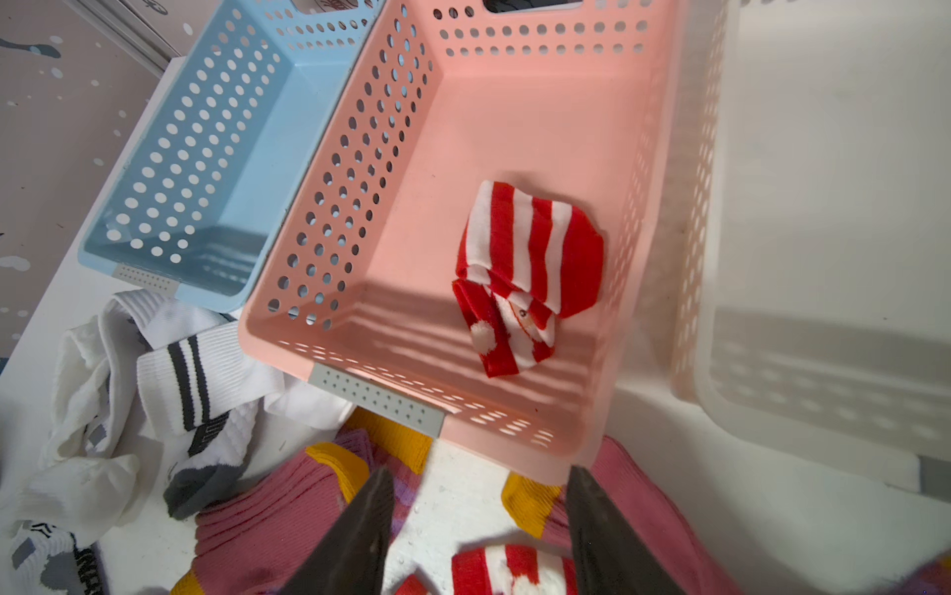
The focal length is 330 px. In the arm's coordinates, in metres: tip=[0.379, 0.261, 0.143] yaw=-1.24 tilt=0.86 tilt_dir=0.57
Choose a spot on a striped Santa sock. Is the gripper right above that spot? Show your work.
Striped Santa sock: at (530, 265)
Spot straight below the gripper: (508, 468)
Gap right in the image ≈ 0.009 m
Gap up in the image ≈ 0.101 m
Image right, in the arm's axes = (cos(yaw), sin(yaw)) = (cos(-1.24), sin(-1.24)) = (0.325, -0.946)
Image up, in the arm's axes = (-sin(yaw), cos(yaw)) = (0.946, 0.325)
Move = gap right * image right + gap up * image up = 0.009 * (0.325, -0.946) + 0.101 * (0.946, 0.325) = (0.098, 0.024) m
Goal = tip + move = (0.379, 0.261) + (0.098, 0.024) = (0.477, 0.285) m
Length of the move = sqrt(0.098^2 + 0.024^2) = 0.101 m
Lined up (within 0.02 m)? 0.101 >= 0.02, so no
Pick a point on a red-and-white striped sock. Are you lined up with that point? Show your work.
Red-and-white striped sock: at (500, 568)
Spot straight below the gripper: (508, 468)
Gap right in the image ≈ -0.021 m
Gap up in the image ≈ -0.057 m
Image right, in the arm's axes = (cos(yaw), sin(yaw)) = (cos(-1.24), sin(-1.24)) = (0.325, -0.946)
Image up, in the arm's axes = (-sin(yaw), cos(yaw)) = (0.946, 0.325)
Move = gap right * image right + gap up * image up = -0.021 * (0.325, -0.946) + (-0.057) * (0.946, 0.325) = (-0.061, 0.001) m
Goal = tip + move = (0.379, 0.261) + (-0.061, 0.001) = (0.318, 0.262) m
Length of the move = sqrt((-0.061)^2 + 0.001^2) = 0.061 m
Lined up (within 0.02 m)? 0.061 >= 0.02, so no
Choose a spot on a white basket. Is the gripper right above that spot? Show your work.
White basket: at (814, 335)
Spot straight below the gripper: (508, 468)
Gap right in the image ≈ 0.163 m
Gap up in the image ≈ 0.061 m
Image right, in the arm's axes = (cos(yaw), sin(yaw)) = (cos(-1.24), sin(-1.24)) = (0.325, -0.946)
Image up, in the arm's axes = (-sin(yaw), cos(yaw)) = (0.946, 0.325)
Move = gap right * image right + gap up * image up = 0.163 * (0.325, -0.946) + 0.061 * (0.946, 0.325) = (0.111, -0.134) m
Goal = tip + move = (0.379, 0.261) + (0.111, -0.134) = (0.490, 0.127) m
Length of the move = sqrt(0.111^2 + (-0.134)^2) = 0.174 m
Lined up (within 0.02 m)? 0.174 >= 0.02, so no
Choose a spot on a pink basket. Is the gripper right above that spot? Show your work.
Pink basket: at (533, 97)
Spot straight below the gripper: (508, 468)
Gap right in the image ≈ 0.015 m
Gap up in the image ≈ 0.266 m
Image right, in the arm's axes = (cos(yaw), sin(yaw)) = (cos(-1.24), sin(-1.24)) = (0.325, -0.946)
Image up, in the arm's axes = (-sin(yaw), cos(yaw)) = (0.946, 0.325)
Move = gap right * image right + gap up * image up = 0.015 * (0.325, -0.946) + 0.266 * (0.946, 0.325) = (0.257, 0.072) m
Goal = tip + move = (0.379, 0.261) + (0.257, 0.072) = (0.636, 0.333) m
Length of the move = sqrt(0.257^2 + 0.072^2) = 0.267 m
Lined up (within 0.02 m)? 0.267 >= 0.02, so no
